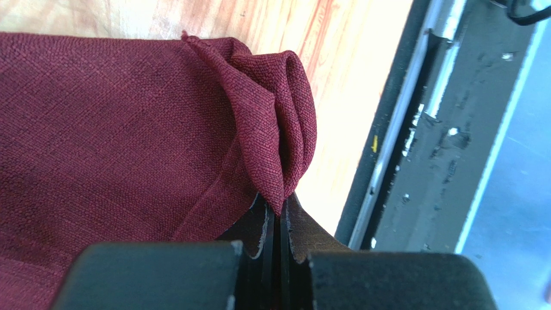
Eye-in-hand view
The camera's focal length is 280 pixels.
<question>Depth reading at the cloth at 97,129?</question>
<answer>Approximately 10.8 centimetres</answer>
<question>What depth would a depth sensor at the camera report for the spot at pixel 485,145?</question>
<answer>Approximately 25.0 centimetres</answer>
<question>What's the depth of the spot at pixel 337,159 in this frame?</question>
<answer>Approximately 17.7 centimetres</answer>
